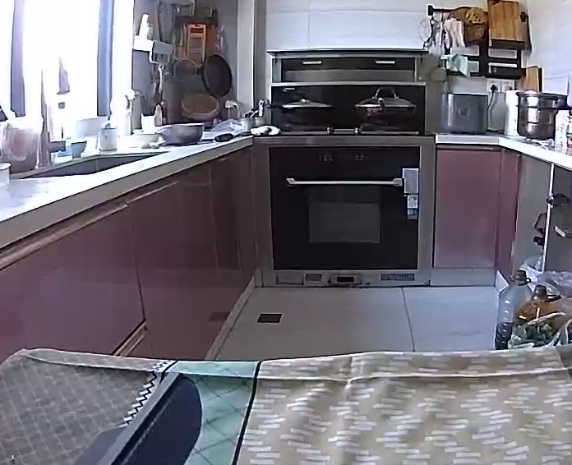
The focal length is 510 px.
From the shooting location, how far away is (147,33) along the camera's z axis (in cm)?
230.1

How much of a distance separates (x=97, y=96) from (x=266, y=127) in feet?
2.925

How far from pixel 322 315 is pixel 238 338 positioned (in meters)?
0.422

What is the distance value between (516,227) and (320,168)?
98.7 cm

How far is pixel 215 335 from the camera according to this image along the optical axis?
1.925 metres

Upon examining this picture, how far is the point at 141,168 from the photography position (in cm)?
133.5

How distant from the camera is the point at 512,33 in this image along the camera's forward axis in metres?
2.611

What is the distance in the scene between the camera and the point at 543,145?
5.926 feet

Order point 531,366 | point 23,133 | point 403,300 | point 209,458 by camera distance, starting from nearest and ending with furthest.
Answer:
point 209,458 < point 531,366 < point 23,133 < point 403,300

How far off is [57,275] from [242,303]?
1575 millimetres

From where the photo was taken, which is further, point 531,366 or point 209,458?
point 531,366

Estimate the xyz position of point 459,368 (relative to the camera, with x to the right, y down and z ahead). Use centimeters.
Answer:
(14.8, 12.0, 41.2)

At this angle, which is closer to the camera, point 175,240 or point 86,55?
point 175,240

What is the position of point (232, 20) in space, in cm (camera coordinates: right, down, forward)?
(-37.2, -126.6, 288.6)

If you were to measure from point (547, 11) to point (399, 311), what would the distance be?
1798 mm

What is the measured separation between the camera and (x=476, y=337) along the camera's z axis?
195.9 cm

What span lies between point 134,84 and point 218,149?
736mm

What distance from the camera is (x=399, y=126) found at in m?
2.547

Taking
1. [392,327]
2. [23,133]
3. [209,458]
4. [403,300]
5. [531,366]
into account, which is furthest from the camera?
[403,300]

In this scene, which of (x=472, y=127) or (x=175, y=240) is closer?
(x=175, y=240)

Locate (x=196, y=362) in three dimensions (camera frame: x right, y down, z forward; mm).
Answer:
(-87, 119, 458)

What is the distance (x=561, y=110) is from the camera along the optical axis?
6.334ft

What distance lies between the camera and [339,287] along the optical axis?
2.612 m
